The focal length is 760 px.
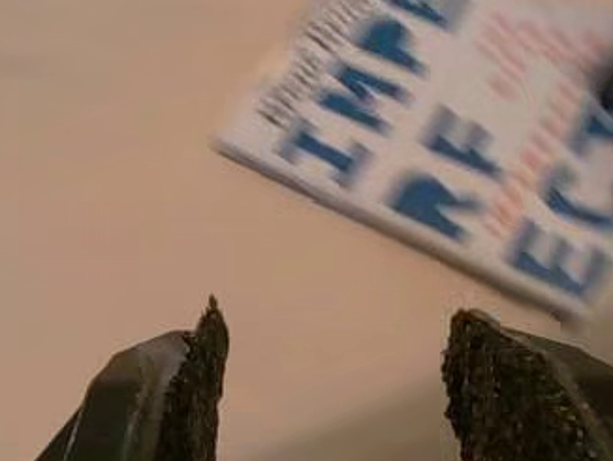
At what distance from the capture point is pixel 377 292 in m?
0.367

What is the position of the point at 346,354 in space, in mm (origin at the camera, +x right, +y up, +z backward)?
(19, -58, -353)

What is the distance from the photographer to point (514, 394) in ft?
0.277

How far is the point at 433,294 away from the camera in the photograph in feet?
1.201

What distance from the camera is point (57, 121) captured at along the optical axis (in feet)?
1.373

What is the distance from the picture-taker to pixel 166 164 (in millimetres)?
403

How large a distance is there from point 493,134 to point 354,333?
123mm

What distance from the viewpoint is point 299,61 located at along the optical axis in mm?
422

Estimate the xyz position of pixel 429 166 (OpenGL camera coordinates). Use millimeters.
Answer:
(61, 31, -387)

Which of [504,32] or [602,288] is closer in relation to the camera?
[602,288]

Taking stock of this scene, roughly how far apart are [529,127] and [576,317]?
97 millimetres

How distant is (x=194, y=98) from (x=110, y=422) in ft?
1.206

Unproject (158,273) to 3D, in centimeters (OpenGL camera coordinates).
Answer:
(-7.3, -2.2, -37.2)

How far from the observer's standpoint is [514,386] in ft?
0.277

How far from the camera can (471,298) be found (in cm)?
36.5

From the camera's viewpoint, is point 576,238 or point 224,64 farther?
point 224,64

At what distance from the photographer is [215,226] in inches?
15.15

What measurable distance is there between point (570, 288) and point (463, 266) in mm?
49

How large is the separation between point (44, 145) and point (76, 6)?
0.104m

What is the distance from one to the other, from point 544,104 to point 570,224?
6.6 centimetres
